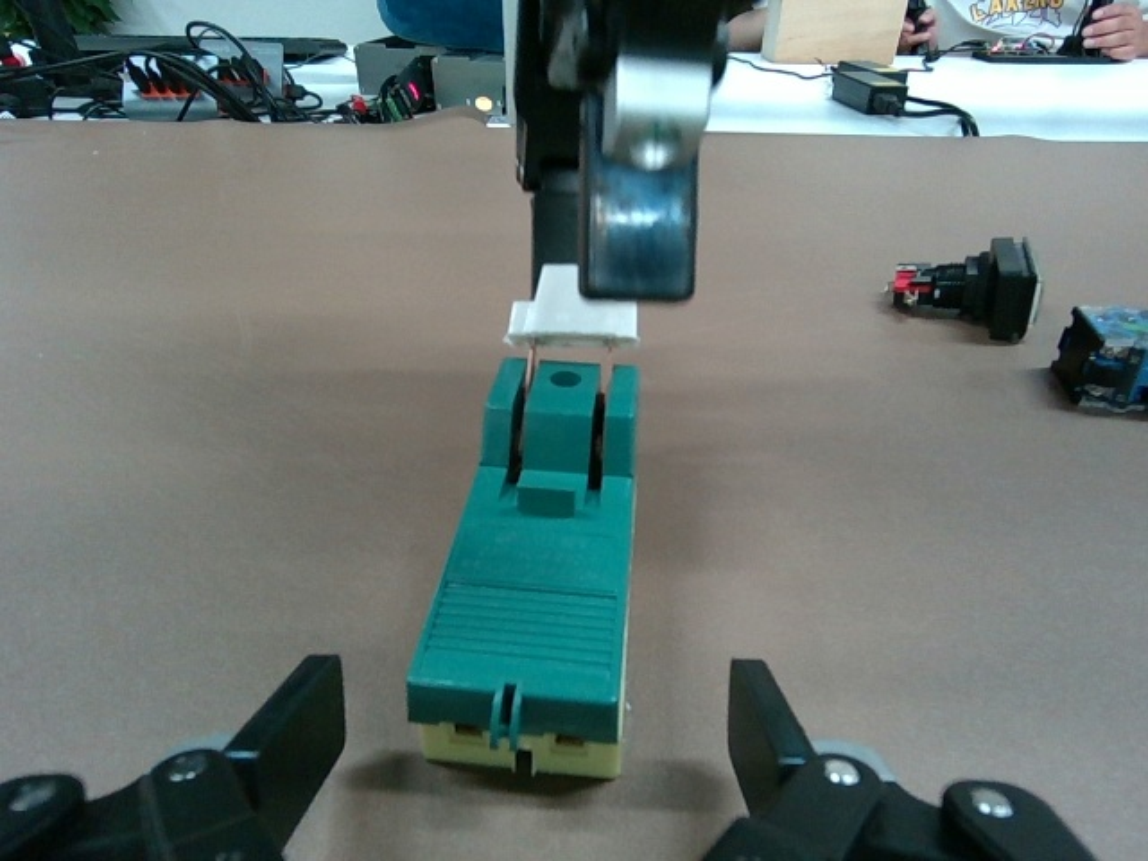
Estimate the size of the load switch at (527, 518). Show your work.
True span ~ 10.7 cm
Opposite edges: (510, 769), (539, 362)
Span in pixels = sqrt((539 - 510)**2 + (769 - 362)**2) = 408 px
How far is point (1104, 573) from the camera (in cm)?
20.3
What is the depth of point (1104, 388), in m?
0.271
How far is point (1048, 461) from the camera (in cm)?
24.7
